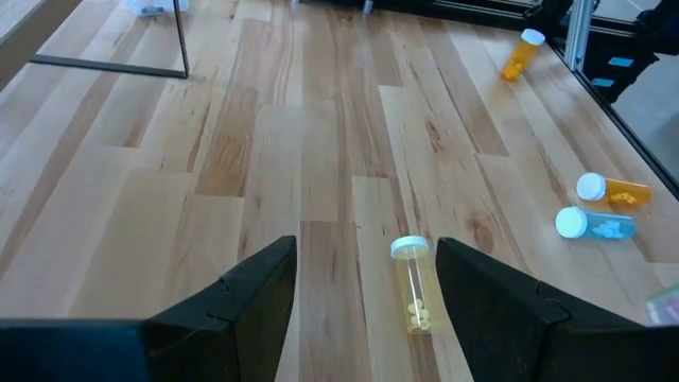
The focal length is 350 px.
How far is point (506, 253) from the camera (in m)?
0.28
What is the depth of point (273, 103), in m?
0.34
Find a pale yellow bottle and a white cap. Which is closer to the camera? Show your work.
Pale yellow bottle: pixel (422, 308), depth: about 23.6 cm
White cap: pixel (590, 189), depth: about 32.8 cm
Depths: 23.6 < 32.8
Answer: pale yellow bottle
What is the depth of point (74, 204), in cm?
24.0
